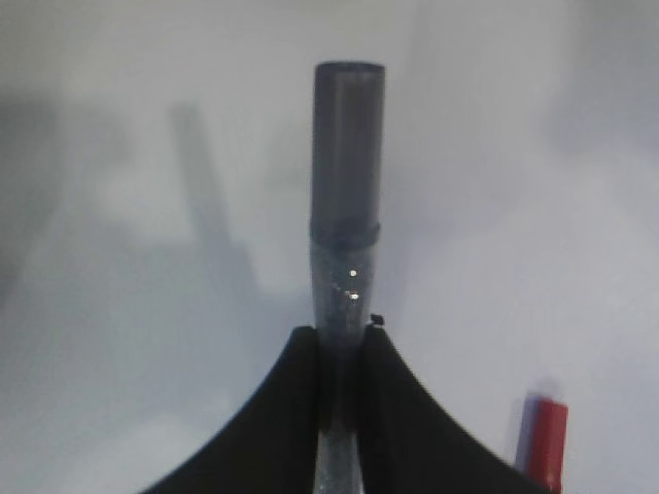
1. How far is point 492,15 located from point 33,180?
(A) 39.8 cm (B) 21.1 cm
(B) 21.1 cm
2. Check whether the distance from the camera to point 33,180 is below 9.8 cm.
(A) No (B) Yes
(A) No
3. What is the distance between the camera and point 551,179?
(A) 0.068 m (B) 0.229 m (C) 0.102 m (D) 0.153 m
(B) 0.229 m
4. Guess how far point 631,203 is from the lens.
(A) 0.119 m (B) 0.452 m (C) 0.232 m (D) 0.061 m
(C) 0.232 m
